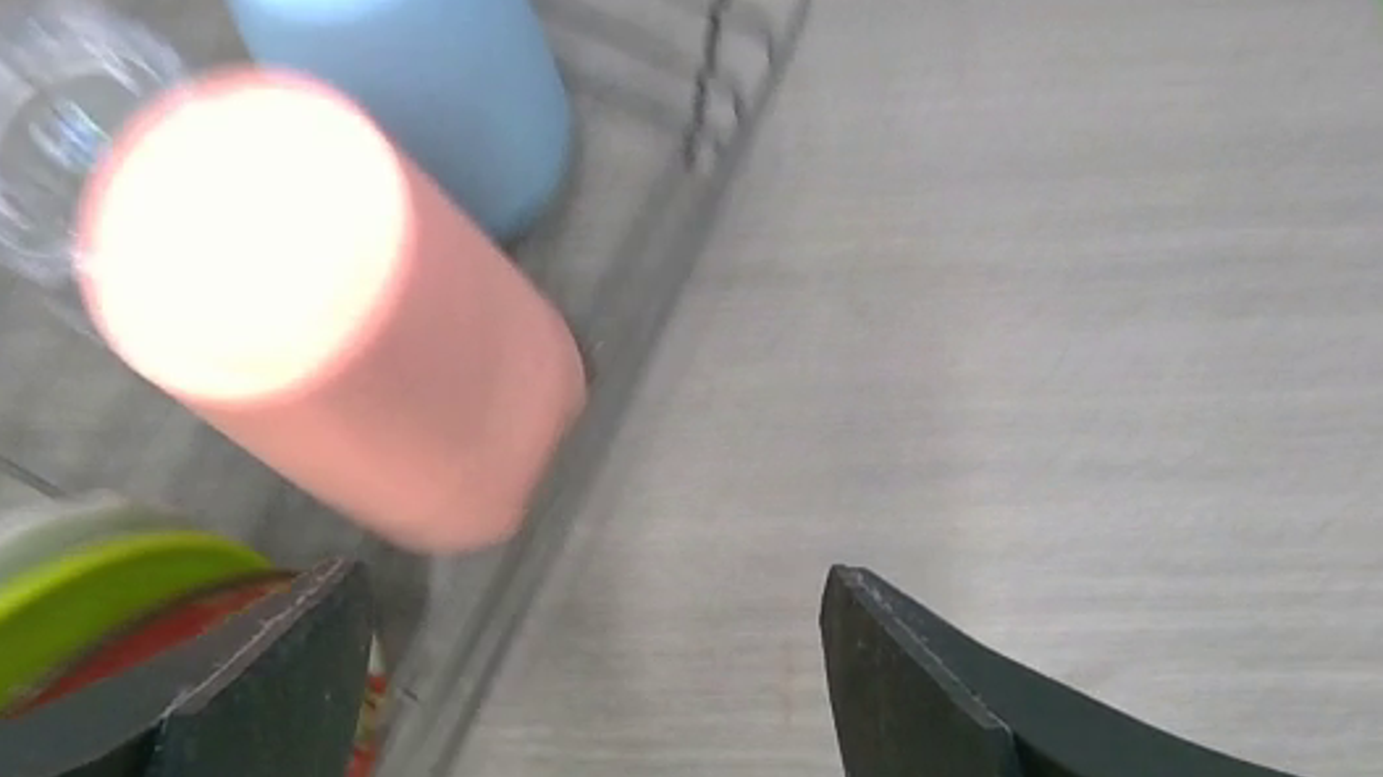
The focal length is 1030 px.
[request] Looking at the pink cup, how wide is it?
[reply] Approx. 0.061m.
